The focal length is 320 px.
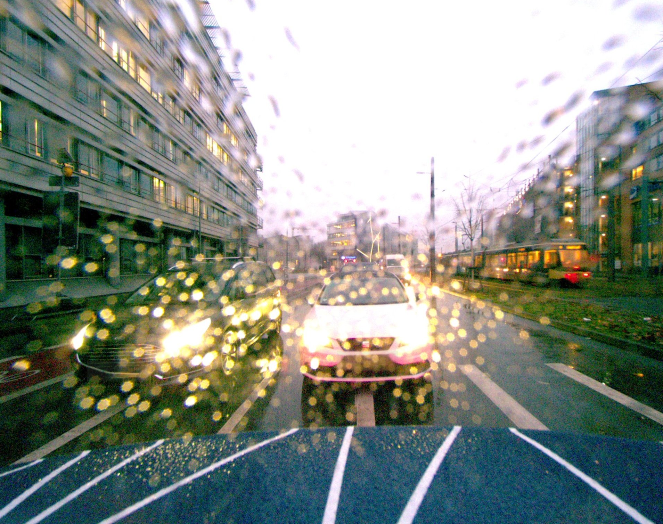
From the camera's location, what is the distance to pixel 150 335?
12.8 ft

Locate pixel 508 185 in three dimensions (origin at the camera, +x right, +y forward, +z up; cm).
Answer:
(1186, 2051, 513)

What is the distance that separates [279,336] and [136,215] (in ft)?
51.0

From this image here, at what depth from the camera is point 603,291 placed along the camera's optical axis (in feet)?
57.6

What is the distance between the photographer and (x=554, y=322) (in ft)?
24.5

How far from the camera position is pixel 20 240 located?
1353cm

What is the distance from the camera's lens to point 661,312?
10.0 m

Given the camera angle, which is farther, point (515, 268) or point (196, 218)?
point (196, 218)

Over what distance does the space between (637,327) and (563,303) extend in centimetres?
531

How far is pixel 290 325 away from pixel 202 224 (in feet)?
70.7

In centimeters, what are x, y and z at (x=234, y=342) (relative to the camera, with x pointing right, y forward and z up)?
(-144, 481, -121)

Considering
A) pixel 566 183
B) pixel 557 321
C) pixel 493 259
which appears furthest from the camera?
pixel 566 183

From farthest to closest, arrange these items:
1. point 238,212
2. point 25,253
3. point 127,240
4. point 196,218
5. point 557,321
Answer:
point 238,212, point 196,218, point 127,240, point 25,253, point 557,321

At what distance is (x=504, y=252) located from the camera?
2725 cm

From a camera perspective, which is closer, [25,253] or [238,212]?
[25,253]

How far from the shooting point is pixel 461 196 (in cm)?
1578

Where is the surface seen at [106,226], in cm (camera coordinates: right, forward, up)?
(-1181, 1758, 186)

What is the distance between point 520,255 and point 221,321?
84.1ft

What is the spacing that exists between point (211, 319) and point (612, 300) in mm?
16556

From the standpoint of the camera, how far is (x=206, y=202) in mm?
28966

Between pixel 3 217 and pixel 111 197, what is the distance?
4.93 m

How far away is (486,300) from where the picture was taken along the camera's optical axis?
1212 centimetres

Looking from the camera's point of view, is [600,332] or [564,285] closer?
[600,332]
